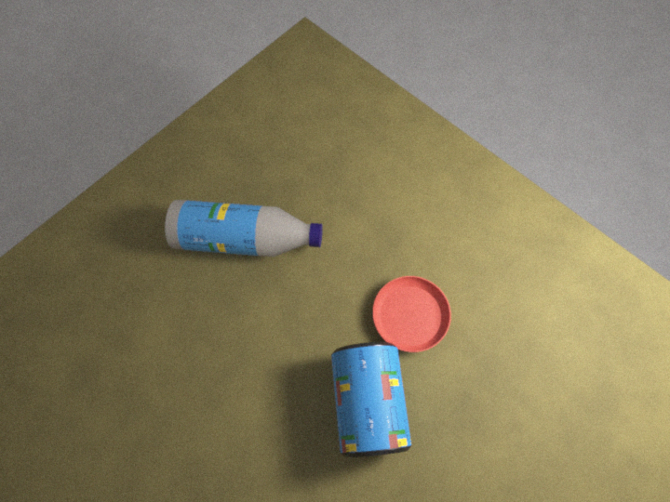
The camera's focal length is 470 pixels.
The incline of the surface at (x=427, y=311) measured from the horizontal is 0°.
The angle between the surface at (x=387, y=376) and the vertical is 57°.
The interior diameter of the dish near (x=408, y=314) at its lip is 9.0 cm.
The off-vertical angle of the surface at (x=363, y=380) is 81°.
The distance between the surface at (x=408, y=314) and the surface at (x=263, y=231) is 20.1 cm.
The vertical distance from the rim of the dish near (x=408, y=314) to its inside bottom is 1.3 cm.
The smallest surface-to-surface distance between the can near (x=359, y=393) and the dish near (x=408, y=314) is 0.6 cm.
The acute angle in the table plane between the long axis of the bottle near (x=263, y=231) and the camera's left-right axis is 6°.
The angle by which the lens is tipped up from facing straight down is 21°.
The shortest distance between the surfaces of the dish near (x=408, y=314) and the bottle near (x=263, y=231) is 9.1 cm.
